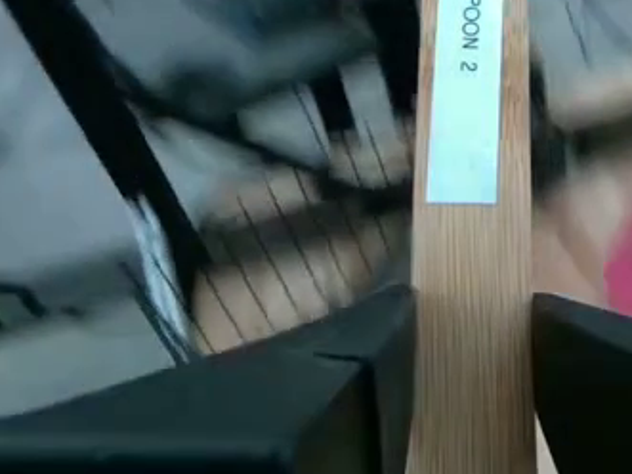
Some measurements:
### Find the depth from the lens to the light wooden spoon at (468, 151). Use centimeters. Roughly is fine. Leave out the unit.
11

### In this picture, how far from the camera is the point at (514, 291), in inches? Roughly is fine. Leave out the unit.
4

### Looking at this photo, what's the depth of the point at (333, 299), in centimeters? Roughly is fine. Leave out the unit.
61

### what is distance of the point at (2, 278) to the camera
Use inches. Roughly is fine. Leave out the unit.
31

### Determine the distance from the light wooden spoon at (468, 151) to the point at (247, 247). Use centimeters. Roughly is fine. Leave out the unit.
60

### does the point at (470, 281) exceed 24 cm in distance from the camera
No

